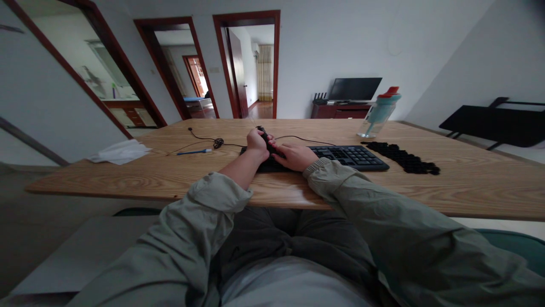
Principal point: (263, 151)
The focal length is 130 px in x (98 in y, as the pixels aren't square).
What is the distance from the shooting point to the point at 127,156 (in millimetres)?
453

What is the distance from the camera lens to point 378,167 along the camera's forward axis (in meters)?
0.365

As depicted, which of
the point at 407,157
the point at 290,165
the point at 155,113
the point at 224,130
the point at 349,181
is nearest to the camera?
the point at 349,181

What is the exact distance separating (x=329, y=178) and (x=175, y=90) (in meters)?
3.161

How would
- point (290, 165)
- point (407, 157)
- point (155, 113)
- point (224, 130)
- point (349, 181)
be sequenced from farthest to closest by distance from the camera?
point (155, 113), point (224, 130), point (407, 157), point (290, 165), point (349, 181)

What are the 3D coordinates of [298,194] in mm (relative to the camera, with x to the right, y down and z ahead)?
(77, 126, 293)

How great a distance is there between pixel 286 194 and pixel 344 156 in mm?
255

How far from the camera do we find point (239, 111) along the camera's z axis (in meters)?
2.827

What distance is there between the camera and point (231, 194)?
229mm

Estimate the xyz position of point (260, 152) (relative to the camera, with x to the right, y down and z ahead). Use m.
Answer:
(-0.007, 0.002, 0.312)

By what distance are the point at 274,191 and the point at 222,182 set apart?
0.131 meters

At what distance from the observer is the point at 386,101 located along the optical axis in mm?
468

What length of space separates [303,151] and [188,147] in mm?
426

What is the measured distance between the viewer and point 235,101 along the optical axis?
2607 millimetres

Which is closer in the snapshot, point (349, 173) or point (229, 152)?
point (349, 173)

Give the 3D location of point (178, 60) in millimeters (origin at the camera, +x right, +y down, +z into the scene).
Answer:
(-2976, -4209, 4584)

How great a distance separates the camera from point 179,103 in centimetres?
253.8

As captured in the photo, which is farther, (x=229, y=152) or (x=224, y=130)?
(x=224, y=130)

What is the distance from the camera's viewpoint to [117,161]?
42.9 cm

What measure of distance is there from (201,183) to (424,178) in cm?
53.1

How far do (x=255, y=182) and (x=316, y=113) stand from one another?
91.22 inches

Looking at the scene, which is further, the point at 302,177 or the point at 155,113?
the point at 155,113

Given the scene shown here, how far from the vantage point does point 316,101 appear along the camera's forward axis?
2240 mm
